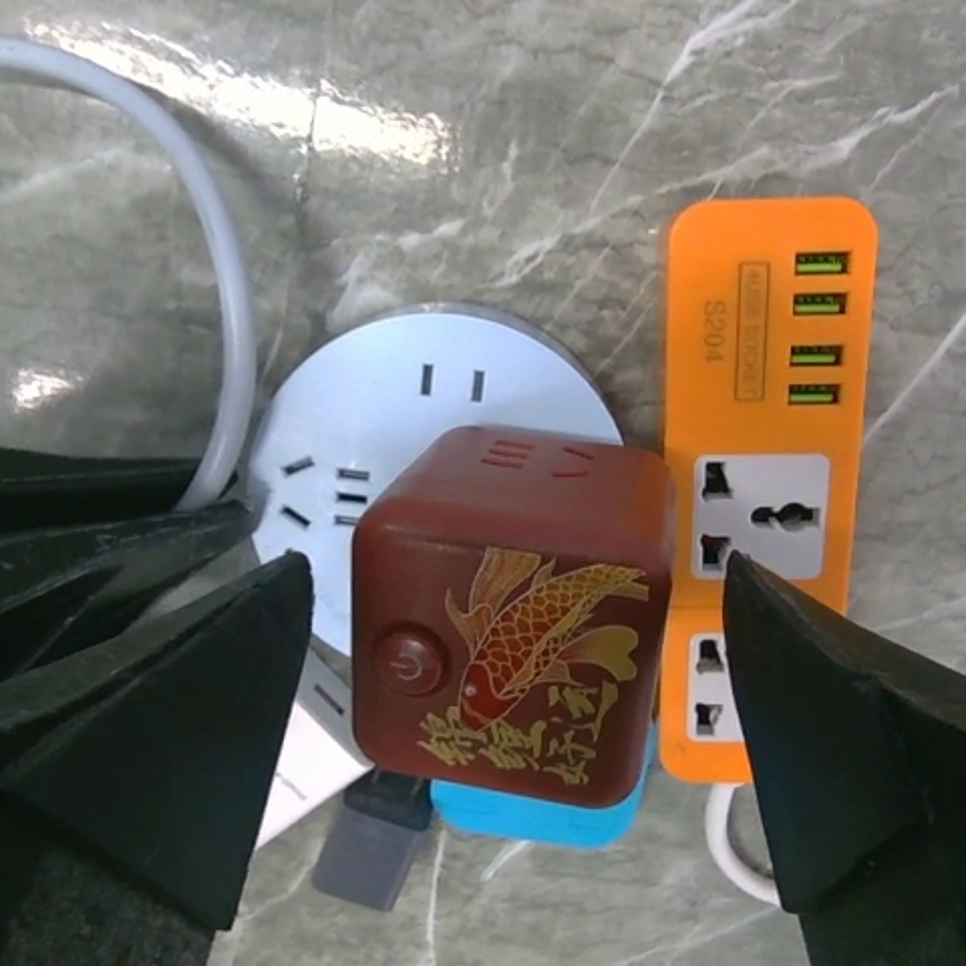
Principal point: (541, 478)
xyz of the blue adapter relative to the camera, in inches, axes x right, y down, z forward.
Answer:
(-0.2, 4.1, 9.7)
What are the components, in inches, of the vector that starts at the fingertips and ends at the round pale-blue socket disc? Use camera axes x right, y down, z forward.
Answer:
(-1.1, -1.7, 1.8)
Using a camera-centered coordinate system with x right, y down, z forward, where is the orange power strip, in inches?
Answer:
(2.3, 0.3, 8.0)
